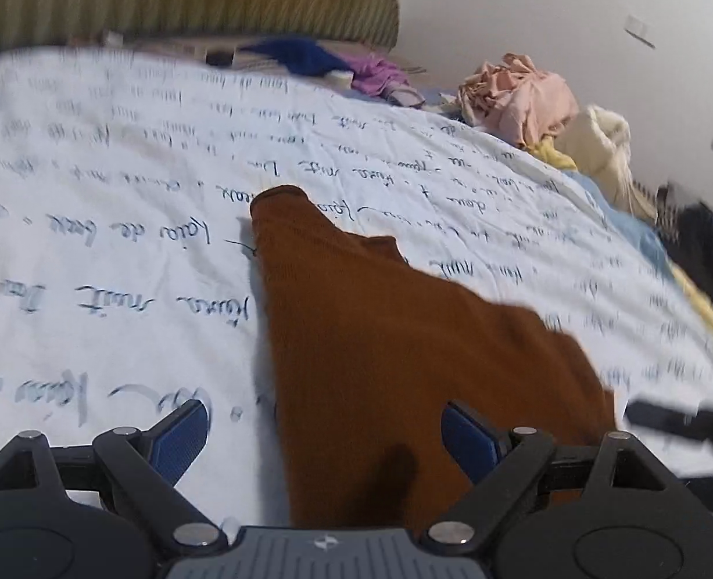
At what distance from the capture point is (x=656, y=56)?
1.474 metres

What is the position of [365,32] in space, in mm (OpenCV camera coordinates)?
(62, -1179, 1745)

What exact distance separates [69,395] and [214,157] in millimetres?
253

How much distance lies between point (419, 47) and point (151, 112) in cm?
204.7

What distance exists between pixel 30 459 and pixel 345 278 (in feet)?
0.663

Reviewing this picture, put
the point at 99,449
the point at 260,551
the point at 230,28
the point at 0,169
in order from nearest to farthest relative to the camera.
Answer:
the point at 260,551 → the point at 99,449 → the point at 0,169 → the point at 230,28

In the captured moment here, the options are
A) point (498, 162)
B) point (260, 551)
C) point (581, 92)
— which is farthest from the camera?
point (581, 92)

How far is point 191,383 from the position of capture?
19.8cm

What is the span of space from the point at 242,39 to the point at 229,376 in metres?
1.261

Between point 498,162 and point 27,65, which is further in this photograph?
point 498,162

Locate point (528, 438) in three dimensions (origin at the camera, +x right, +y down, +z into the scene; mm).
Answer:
(41, 35, 93)

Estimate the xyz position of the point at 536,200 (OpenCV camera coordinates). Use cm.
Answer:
(26.8, -13.2, 59.8)

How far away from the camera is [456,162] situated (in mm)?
580

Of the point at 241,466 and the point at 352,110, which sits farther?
the point at 352,110

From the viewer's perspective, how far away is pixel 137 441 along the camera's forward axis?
90 mm

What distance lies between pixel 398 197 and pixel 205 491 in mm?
338

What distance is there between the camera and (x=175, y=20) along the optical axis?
3.062 feet

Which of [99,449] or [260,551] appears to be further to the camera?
[99,449]

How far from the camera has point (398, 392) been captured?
0.641 ft

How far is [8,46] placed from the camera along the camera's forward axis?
58.1 centimetres

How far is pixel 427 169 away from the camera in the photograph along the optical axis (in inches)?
20.14

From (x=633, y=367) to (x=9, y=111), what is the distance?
0.654 m

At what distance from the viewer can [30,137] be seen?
28.2 centimetres
